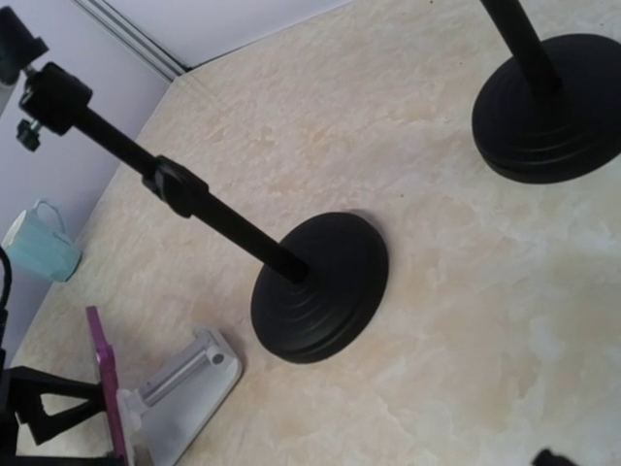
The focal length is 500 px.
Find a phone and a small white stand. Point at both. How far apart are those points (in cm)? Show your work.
Phone: at (104, 353), depth ~ 29.5 cm
Small white stand: at (173, 405), depth ~ 38.4 cm
Offset across the image ~ 6.7 cm
Depth offset = 38.4 - 29.5 = 8.9 cm
Distance = sqrt(offset across the image**2 + depth offset**2) = sqrt(6.7**2 + 8.9**2) = 11.1 cm
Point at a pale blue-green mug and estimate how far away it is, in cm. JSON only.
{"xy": [44, 249], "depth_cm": 69.0}
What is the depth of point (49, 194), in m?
0.82
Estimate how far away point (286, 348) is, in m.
0.32
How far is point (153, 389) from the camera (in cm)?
34.9
